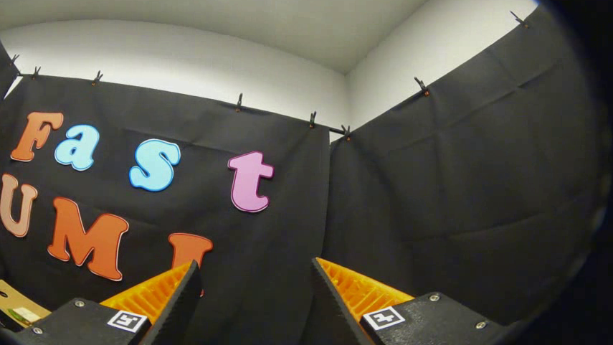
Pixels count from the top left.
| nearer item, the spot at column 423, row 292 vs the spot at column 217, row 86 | The spot at column 423, row 292 |
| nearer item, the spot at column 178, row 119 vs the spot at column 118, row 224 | The spot at column 118, row 224 |
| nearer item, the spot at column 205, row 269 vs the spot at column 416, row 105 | The spot at column 205, row 269 |
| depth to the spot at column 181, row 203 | 71.8 cm |
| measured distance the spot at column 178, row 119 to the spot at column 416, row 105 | 95.9 cm |
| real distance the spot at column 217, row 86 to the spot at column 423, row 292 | 185.9 cm |
